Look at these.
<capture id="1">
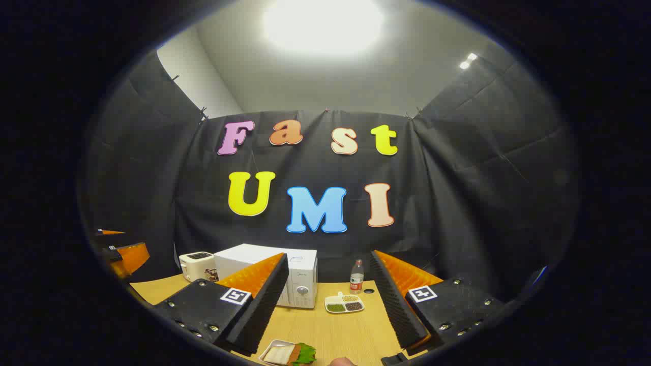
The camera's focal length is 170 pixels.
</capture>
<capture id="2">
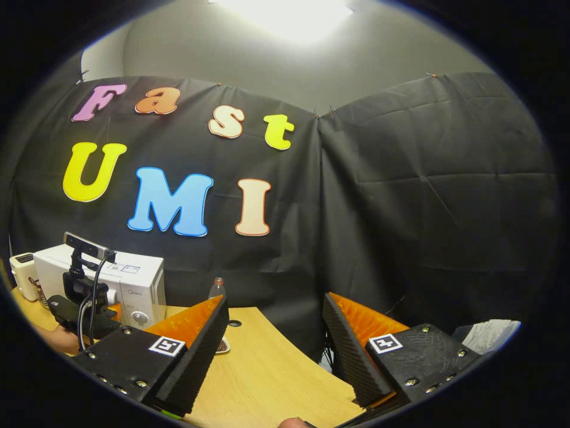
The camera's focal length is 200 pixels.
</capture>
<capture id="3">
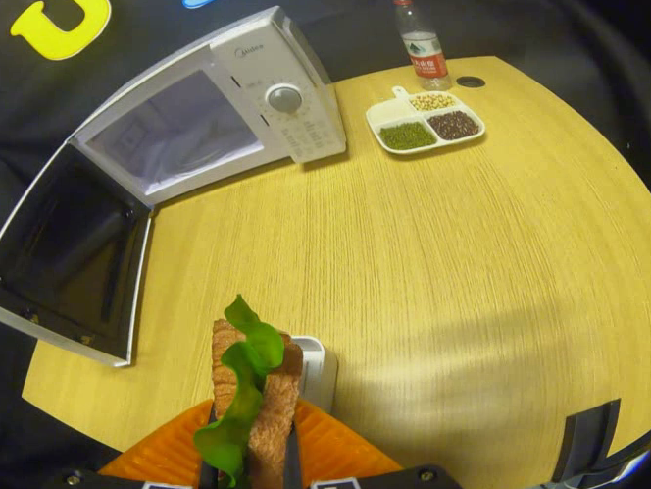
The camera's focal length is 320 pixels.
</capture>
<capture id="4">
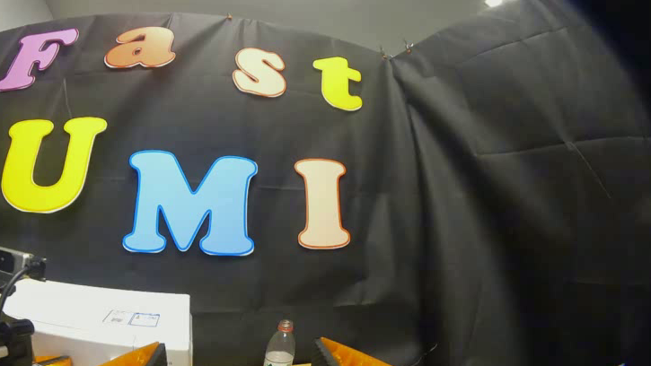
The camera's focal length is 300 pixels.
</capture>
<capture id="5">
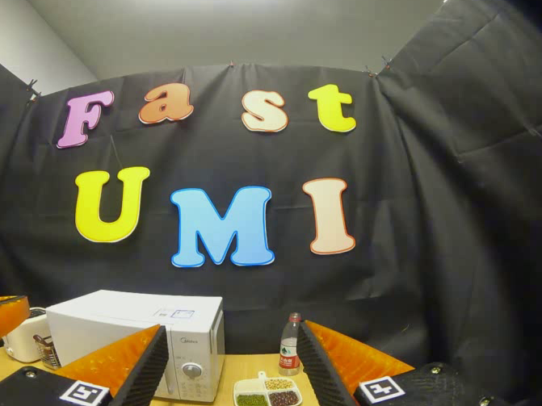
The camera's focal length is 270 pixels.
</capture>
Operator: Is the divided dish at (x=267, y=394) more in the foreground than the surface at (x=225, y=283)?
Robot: Yes
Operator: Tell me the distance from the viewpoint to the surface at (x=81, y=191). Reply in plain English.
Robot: Roughly 80.4cm from the viewpoint.
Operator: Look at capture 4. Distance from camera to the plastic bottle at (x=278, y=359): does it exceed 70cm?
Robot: No
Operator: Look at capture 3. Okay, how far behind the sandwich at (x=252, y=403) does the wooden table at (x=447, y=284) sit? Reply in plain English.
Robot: 18.5cm behind.
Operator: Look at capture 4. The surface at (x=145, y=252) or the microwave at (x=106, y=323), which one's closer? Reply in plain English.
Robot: The microwave at (x=106, y=323), by the look of it.
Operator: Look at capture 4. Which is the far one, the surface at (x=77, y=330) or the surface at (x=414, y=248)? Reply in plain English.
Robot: The surface at (x=414, y=248) is the farther one.
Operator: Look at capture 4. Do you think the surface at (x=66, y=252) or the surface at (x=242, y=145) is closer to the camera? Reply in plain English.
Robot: Going with the surface at (x=66, y=252).
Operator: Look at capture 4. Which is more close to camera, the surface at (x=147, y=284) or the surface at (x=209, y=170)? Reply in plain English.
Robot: It looks like the surface at (x=147, y=284) is nearer.
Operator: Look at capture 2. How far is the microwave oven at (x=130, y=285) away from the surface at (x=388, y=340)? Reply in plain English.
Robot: 49.2cm
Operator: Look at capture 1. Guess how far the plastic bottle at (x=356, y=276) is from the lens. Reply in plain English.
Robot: The depth is 63.9cm.
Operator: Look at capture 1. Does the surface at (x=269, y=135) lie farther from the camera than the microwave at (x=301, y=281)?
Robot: Yes
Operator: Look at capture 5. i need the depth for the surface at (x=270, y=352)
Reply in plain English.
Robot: I'd estimate 74.6cm.
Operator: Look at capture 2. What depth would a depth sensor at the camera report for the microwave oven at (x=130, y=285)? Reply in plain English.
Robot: The depth is 30.5cm.
